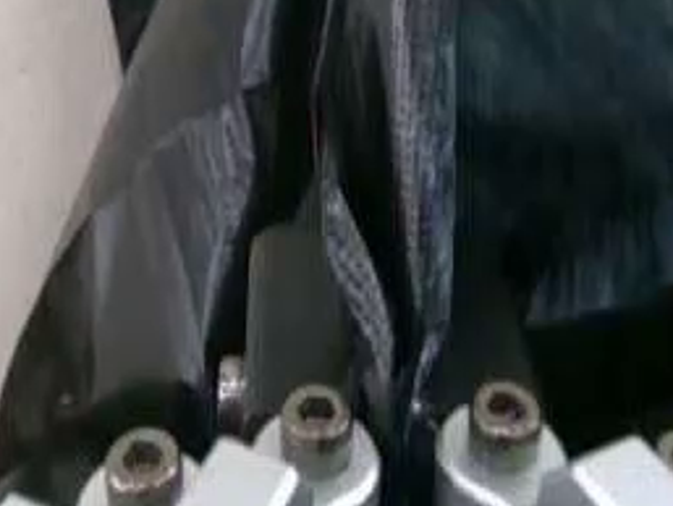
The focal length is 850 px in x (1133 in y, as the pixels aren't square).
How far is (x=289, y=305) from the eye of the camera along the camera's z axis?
0.112 m

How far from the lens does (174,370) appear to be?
0.409 feet

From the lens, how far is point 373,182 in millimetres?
115

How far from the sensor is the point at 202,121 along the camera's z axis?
137mm

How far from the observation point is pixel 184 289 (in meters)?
0.130

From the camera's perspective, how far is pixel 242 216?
0.434ft
